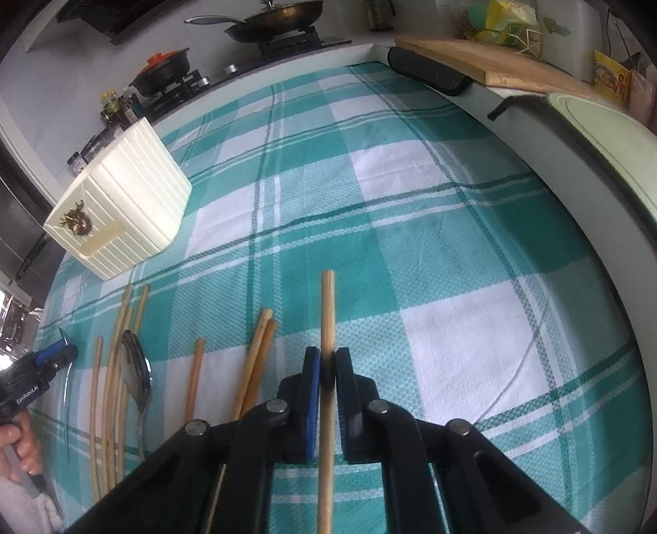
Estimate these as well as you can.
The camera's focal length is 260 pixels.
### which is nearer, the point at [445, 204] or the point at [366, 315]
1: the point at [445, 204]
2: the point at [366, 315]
2

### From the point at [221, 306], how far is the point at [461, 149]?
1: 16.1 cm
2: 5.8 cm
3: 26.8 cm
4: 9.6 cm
3

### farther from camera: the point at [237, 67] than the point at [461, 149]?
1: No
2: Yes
2

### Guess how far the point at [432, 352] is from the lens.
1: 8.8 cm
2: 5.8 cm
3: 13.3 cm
3

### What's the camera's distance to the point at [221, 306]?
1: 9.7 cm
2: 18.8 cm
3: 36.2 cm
2

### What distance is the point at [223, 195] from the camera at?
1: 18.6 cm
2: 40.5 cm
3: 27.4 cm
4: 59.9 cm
3

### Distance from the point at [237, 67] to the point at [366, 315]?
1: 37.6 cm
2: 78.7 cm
2

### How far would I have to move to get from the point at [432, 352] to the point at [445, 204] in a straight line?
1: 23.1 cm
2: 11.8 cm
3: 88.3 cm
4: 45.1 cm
2

